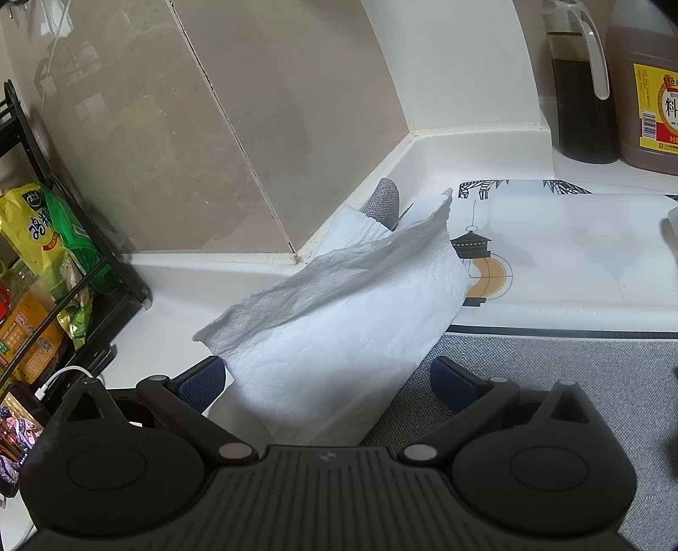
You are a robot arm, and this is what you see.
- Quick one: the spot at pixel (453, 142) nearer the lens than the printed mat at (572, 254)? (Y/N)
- N.
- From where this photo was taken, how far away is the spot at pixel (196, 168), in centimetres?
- 18.0 cm.
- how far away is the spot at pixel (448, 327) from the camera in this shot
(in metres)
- 0.157 m.
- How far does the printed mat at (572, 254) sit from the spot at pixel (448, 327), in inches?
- 3.7 in.
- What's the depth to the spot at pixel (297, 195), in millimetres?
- 182 mm.
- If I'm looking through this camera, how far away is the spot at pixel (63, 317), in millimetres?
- 275 mm.
